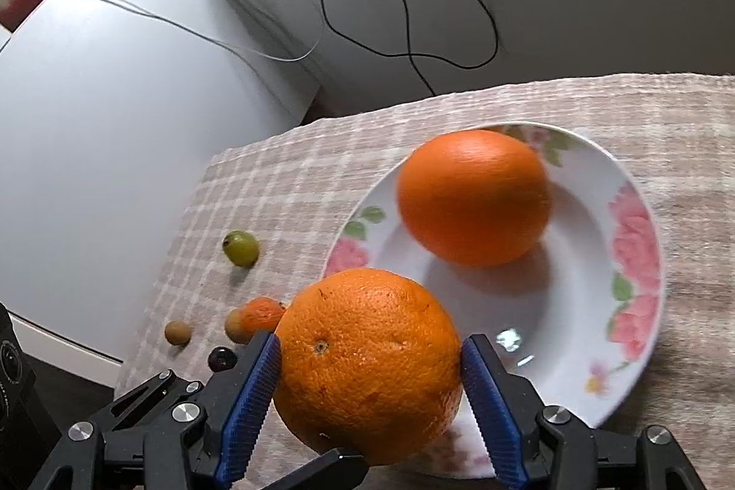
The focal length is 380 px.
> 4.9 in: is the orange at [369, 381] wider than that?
No.
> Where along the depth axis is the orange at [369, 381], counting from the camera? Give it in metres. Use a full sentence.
The orange at [369, 381] has a depth from the camera of 0.106 m.
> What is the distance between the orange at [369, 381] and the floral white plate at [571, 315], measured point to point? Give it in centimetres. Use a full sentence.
The vector from the orange at [369, 381] to the floral white plate at [571, 315] has a length of 10.2 cm.
